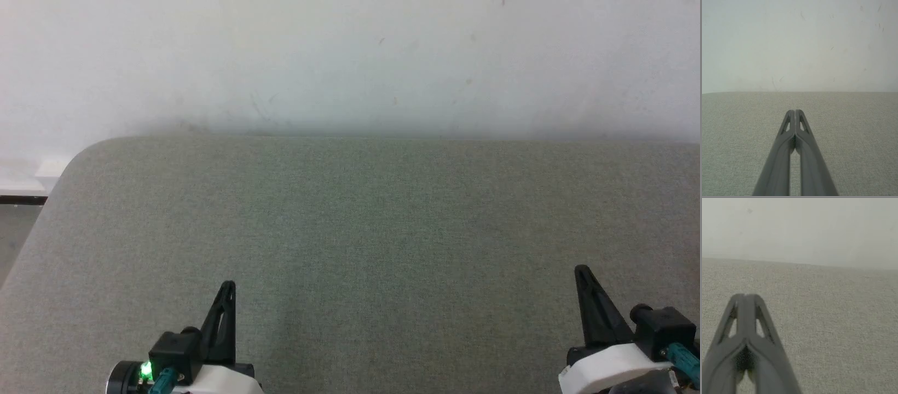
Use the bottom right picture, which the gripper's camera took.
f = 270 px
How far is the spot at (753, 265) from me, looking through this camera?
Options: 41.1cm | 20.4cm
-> 41.1cm
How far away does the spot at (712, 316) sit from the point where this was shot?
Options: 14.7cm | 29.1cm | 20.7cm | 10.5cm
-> 29.1cm
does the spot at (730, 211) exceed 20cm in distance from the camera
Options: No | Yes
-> Yes
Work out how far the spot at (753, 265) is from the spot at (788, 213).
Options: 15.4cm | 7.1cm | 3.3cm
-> 15.4cm
